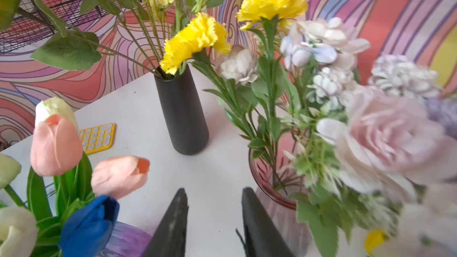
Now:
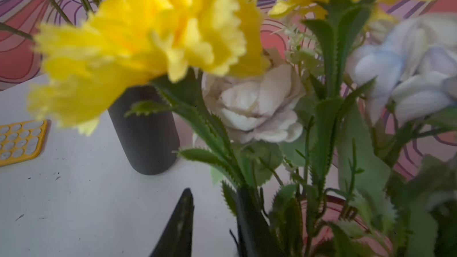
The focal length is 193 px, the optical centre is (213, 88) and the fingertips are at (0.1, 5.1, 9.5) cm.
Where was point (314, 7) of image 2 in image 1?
[257, 23]
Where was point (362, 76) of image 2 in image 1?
[282, 50]
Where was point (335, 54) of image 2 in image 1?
[266, 40]
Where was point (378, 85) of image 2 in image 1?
[286, 51]
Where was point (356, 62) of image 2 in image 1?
[280, 44]
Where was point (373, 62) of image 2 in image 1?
[285, 43]
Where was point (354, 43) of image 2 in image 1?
[276, 36]
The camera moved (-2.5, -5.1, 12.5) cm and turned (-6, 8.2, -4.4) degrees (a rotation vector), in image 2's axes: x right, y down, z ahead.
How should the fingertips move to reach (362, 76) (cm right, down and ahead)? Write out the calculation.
Same point in image 1: (282, 50)
Lens distortion: small
Without the rotation = (282, 50) rotated by (6, -8.2, 4.4) degrees = (257, 35)
Parallax in x = 257 - 362 = -105 px
Pixels from centre = 257 - 213 = 44 px
Depth = (focal length · move right - pixels from centre · move ahead) / parallax = (193 · (-2.5) - 44 · 12.5) / (-105) = (-482.5 - 550) / (-105) = -1032.5 / (-105) = 9.8 cm
Right of the camera = (x - centre x) · depth / focal length = (362 - 213) · 9.8 / 193 = 7.6 cm
Down from the camera = (y - centre y) · depth / focal length = (76 - 88) · 9.8 / 193 = -0.6 cm
Offset = (right, down, depth) - fingertips = (7.6, -0.6, 9.8) - (0.1, 5.1, 9.5) = (7.5, -5.7, 0.3) cm
Would the fingertips close on that exact spot? no
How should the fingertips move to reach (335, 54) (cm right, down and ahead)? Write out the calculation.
Same point in image 1: (266, 40)
Lens distortion: small
Without the rotation = (266, 40) rotated by (6, -8.2, 4.4) degrees = (243, 23)
Parallax in x = 243 - 335 = -92 px
Pixels from centre = 243 - 213 = 30 px
Depth = (focal length · move right - pixels from centre · move ahead) / parallax = (193 · (-2.5) - 30 · 12.5) / (-92) = (-482.5 - 375) / (-92) = -857.5 / (-92) = 9.3 cm
Right of the camera = (x - centre x) · depth / focal length = (335 - 213) · 9.3 / 193 = 5.9 cm
Down from the camera = (y - centre y) · depth / focal length = (54 - 88) · 9.3 / 193 = -1.6 cm
Offset = (right, down, depth) - fingertips = (5.9, -1.6, 9.3) - (0.1, 5.1, 9.5) = (5.8, -6.7, -0.2) cm
Would the fingertips close on that exact spot? no
